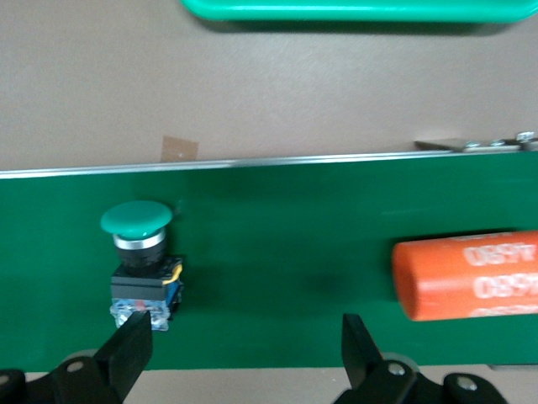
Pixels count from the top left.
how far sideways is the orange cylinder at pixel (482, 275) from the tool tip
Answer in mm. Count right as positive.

126

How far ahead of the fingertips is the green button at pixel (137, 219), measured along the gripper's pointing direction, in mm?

30

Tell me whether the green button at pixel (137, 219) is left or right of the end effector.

left

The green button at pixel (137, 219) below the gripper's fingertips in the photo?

no

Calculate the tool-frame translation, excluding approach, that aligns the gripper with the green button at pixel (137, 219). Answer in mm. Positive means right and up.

-66, 48

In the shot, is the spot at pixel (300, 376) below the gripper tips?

yes

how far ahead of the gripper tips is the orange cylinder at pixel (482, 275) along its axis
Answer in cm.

1.3

